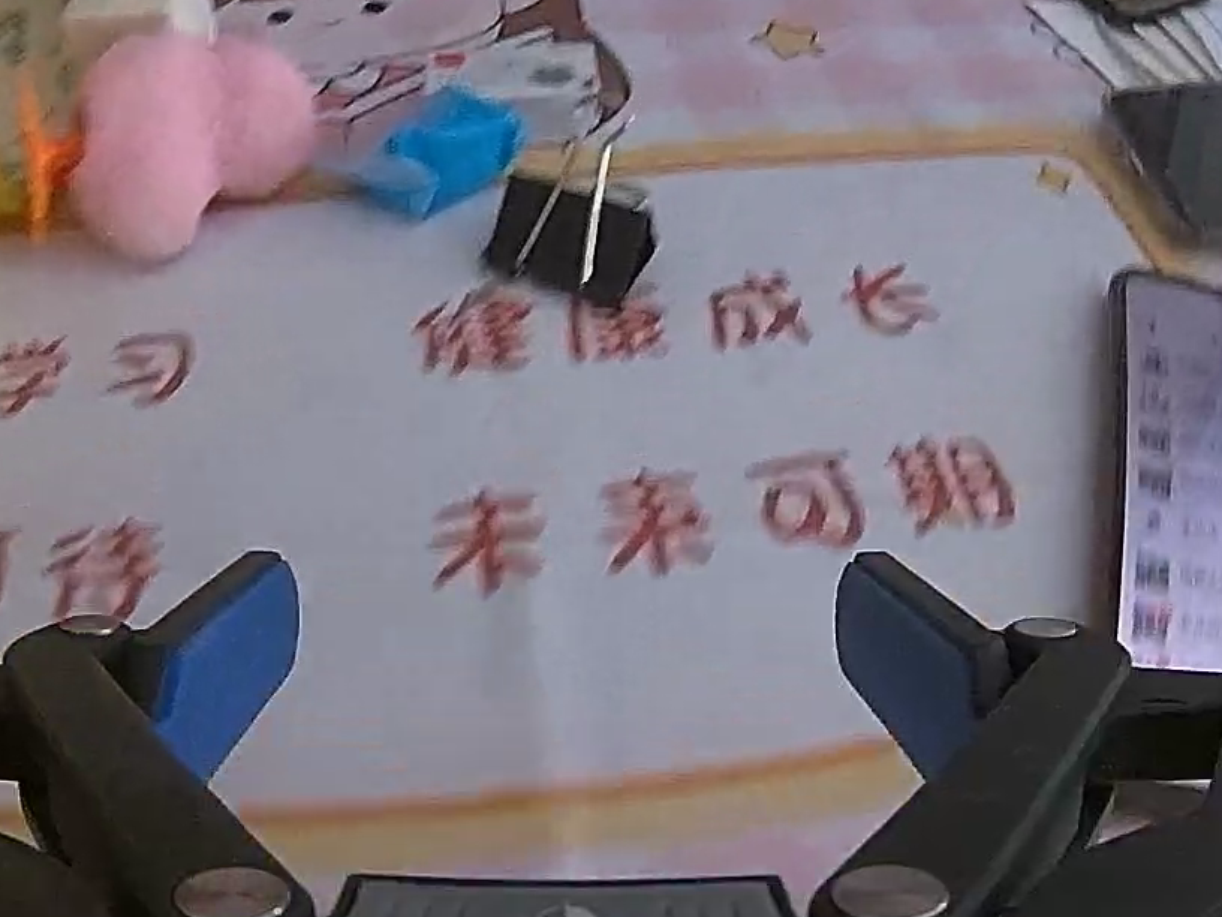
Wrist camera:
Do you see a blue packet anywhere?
yep
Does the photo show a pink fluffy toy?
yep
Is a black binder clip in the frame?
yep
